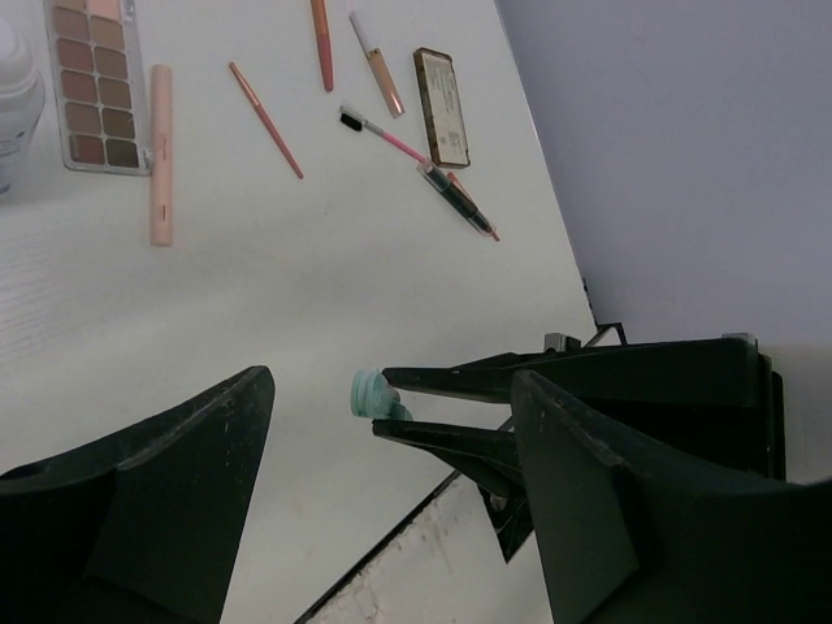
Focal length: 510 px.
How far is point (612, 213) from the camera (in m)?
0.738
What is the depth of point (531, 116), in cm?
69.6
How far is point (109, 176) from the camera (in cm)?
33.6
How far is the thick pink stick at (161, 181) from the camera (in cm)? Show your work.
Physical size ≈ 13.1 cm
Endpoints: (161, 65), (161, 246)
Size in the image = 246 - 65 = 181 px
Distance = focal length · physical size / size in the image = 510 · 13.1 / 181 = 36.9 cm
